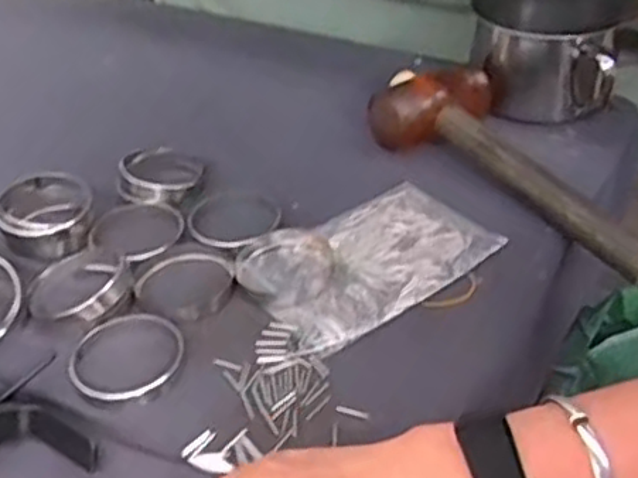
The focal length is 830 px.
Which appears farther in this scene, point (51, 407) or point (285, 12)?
point (285, 12)

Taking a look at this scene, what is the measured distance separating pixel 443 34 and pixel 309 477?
2.307 ft

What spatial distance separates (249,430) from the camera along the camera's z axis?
489mm

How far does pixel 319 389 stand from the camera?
20.05 inches

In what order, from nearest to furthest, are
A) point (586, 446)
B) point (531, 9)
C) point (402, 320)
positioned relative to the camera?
point (586, 446)
point (402, 320)
point (531, 9)

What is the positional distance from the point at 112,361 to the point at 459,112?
13.84 inches

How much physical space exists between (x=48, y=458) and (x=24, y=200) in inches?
9.33

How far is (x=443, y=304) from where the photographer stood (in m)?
0.564

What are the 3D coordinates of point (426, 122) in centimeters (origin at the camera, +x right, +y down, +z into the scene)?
(9.0, -9.7, 68.6)

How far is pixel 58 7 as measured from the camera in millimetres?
1009

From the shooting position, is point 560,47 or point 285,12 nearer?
point 560,47

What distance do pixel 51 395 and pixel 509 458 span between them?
296 millimetres

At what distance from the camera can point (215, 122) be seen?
98.7 centimetres

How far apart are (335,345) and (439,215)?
15.5 centimetres

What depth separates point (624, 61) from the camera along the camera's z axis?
33.55 inches

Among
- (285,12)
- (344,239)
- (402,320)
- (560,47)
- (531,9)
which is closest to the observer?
(402,320)

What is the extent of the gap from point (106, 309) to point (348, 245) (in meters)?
0.177

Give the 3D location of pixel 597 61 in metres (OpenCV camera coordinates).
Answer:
(0.232, -0.148, 0.680)

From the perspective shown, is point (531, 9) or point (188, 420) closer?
point (188, 420)

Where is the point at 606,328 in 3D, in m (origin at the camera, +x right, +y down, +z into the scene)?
(0.274, 0.086, 0.778)

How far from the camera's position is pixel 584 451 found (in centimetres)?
36.5

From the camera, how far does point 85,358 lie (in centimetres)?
53.7

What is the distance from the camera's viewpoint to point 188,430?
1.622 ft
